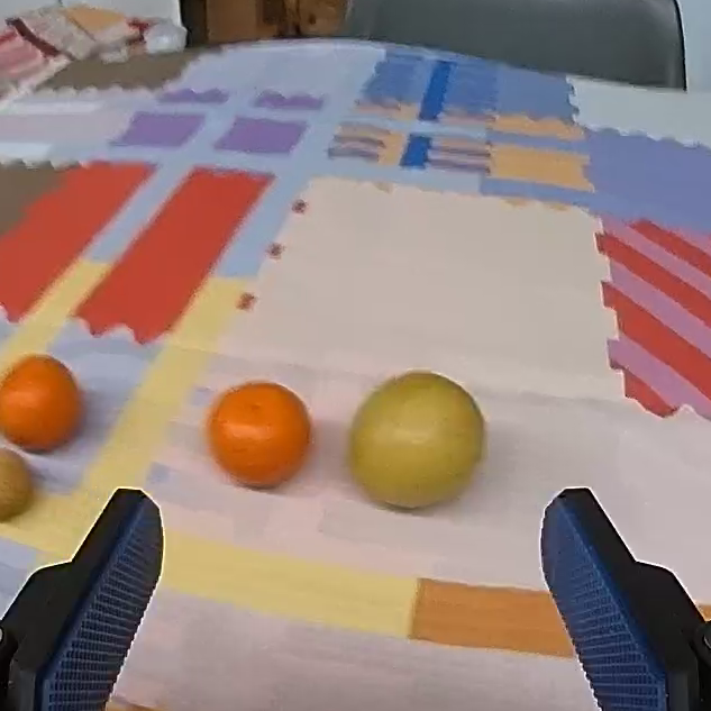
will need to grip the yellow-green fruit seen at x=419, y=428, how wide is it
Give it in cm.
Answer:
5cm.
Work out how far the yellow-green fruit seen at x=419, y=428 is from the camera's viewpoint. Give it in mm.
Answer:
236mm.
